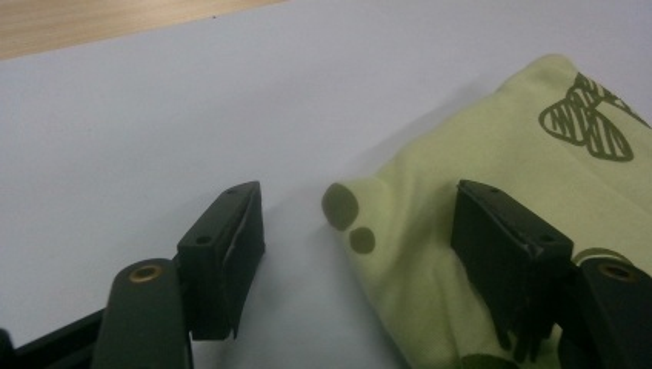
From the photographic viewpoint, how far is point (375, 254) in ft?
0.268

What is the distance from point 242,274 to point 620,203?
109 millimetres

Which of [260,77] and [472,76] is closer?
[260,77]

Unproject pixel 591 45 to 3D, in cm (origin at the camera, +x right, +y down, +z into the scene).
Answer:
(16.0, -8.4, 20.0)

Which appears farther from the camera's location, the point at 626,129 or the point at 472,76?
the point at 472,76

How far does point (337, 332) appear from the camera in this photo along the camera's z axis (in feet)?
0.272

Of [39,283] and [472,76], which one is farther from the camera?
[472,76]

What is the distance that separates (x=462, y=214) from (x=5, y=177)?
13.8 centimetres

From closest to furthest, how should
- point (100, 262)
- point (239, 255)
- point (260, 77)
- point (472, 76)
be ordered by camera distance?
point (239, 255), point (100, 262), point (260, 77), point (472, 76)

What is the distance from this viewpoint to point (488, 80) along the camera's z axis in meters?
0.168

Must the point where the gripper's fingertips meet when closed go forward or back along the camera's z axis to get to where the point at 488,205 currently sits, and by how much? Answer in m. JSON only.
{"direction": "back", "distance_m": 0.034}

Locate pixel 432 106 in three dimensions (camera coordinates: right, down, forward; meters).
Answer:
(0.048, -0.035, 0.151)

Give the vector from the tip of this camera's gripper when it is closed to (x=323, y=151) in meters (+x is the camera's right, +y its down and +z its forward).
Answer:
(-0.010, -0.019, 0.004)

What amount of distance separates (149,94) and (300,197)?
76mm

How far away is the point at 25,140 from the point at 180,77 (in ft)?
0.188

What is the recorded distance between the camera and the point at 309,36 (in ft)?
0.546

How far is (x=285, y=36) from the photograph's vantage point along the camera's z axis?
0.164m

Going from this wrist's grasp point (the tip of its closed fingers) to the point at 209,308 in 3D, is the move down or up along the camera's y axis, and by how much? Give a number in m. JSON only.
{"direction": "down", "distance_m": 0.017}

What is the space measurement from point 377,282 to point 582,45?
0.213 m

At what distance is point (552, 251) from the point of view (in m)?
0.063

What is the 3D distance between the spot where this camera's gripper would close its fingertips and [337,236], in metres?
0.019

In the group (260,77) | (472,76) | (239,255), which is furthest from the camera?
(472,76)

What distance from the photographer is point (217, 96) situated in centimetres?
13.6

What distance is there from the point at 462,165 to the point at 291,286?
6.0cm

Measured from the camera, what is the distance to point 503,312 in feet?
0.230

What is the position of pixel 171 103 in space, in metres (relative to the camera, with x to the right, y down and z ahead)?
(-0.061, -0.032, 0.131)

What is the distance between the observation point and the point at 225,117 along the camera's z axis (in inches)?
5.14
